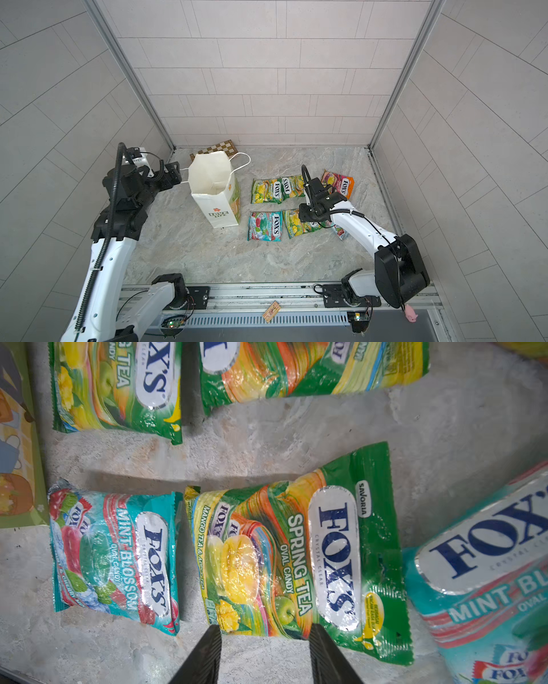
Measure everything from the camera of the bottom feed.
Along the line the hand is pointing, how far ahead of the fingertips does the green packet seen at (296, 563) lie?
Around 2.0in
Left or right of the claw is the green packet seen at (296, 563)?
Right
